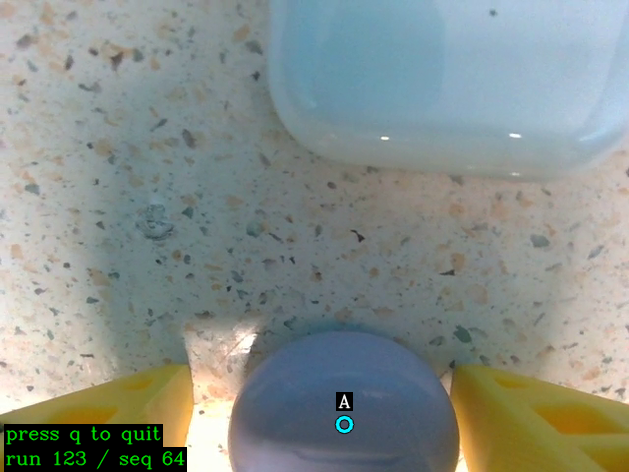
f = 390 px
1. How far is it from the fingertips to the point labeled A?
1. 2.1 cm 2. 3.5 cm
1
